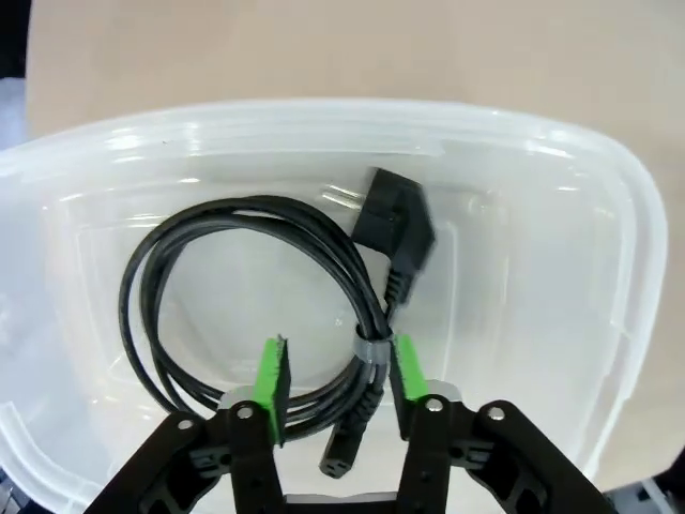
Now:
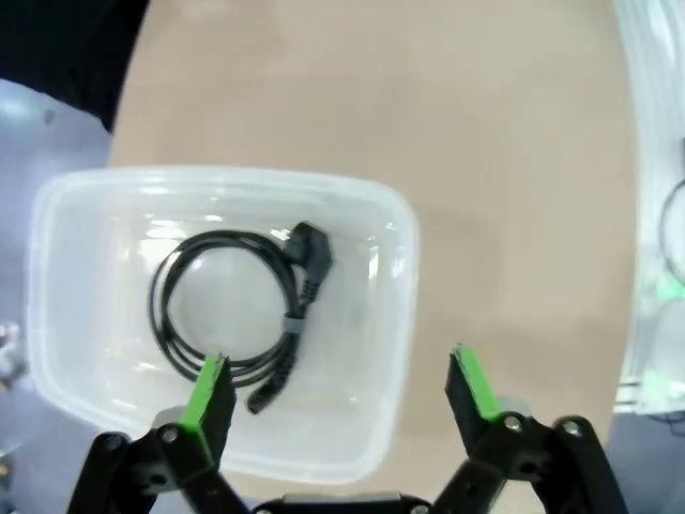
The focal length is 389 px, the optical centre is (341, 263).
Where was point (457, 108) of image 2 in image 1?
out of view
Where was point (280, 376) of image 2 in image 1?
[361, 418]
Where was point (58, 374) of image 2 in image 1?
[40, 464]
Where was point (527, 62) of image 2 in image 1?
out of view
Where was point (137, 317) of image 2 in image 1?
[119, 345]
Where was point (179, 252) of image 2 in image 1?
[156, 251]
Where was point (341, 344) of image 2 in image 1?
[440, 351]
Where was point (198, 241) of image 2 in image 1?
[185, 230]
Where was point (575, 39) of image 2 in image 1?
out of view
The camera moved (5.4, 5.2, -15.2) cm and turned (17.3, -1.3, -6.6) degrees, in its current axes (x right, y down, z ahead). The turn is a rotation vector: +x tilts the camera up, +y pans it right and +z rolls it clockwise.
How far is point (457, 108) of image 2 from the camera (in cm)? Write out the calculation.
Same point in image 1: out of view, so can't triangulate
Depth by eye ≈ 34.6 cm
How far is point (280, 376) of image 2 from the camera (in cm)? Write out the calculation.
Same point in image 1: (361, 418)
Lens distortion: too large to triangulate
Depth by eye ≈ 32.9 cm
